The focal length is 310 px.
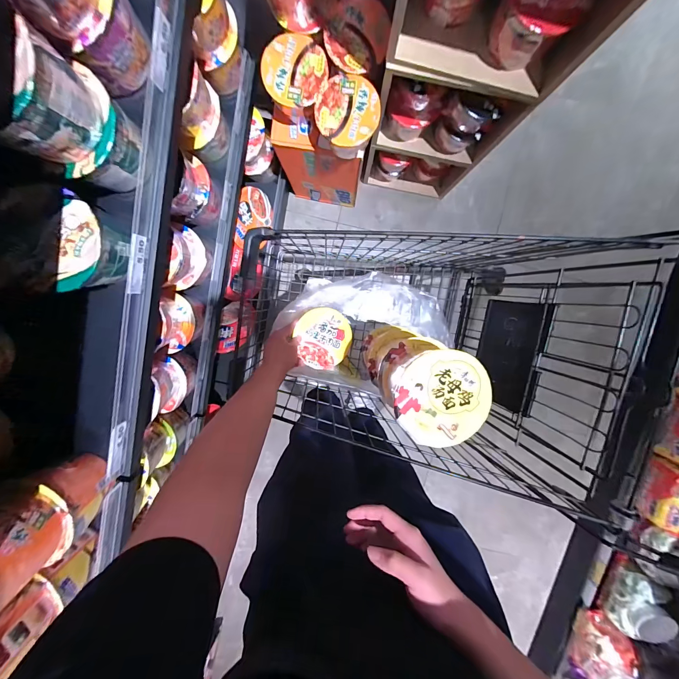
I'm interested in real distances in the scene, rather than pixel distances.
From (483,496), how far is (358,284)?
3.590 ft

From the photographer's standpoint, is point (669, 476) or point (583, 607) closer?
point (669, 476)

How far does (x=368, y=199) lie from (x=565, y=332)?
803 mm

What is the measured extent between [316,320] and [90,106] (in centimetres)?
45.2

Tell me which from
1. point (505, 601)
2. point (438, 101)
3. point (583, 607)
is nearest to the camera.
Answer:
point (438, 101)

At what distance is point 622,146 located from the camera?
38.49 inches

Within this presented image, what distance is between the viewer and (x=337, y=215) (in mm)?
1110

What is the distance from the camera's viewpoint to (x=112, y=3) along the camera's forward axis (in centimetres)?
36.3

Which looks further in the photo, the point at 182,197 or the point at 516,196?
the point at 516,196

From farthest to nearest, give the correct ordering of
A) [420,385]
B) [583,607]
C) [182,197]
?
[583,607] > [182,197] > [420,385]

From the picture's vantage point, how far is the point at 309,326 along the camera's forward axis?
66.2 centimetres

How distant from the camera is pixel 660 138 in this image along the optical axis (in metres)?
0.98

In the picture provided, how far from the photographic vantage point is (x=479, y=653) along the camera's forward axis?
32.1 centimetres

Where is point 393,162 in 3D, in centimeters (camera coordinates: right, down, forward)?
(16.1, -52.7, 92.5)

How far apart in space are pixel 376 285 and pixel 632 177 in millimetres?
971

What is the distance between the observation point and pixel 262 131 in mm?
795

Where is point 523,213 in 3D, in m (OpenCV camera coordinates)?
(0.650, -0.444, 1.099)

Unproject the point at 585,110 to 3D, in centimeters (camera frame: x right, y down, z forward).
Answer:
(77.7, -72.2, 98.1)

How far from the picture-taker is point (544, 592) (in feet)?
4.04

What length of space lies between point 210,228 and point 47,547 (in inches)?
25.03

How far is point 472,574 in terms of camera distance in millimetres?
478

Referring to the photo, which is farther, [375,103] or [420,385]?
[375,103]

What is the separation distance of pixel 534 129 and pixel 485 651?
1.30 m
